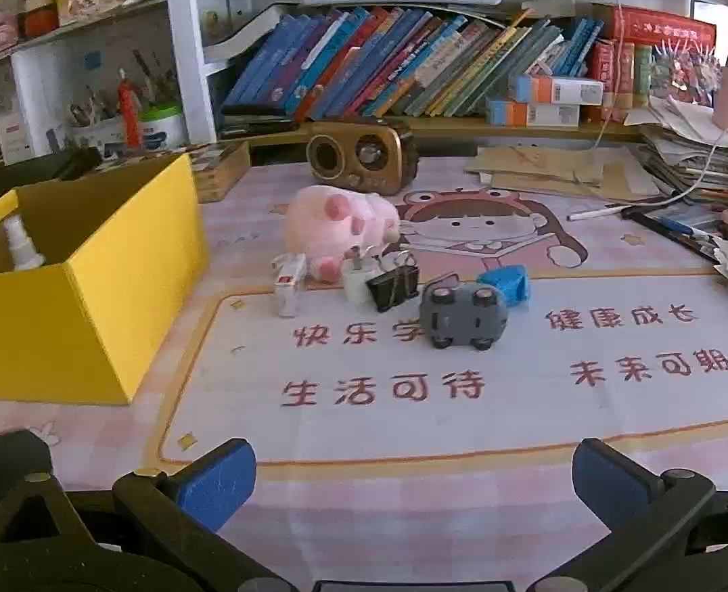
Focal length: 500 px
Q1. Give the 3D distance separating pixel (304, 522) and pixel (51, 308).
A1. 21.2 centimetres.

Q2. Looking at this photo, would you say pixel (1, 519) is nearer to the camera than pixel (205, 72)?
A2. Yes.

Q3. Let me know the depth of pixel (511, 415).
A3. 30.2 centimetres.

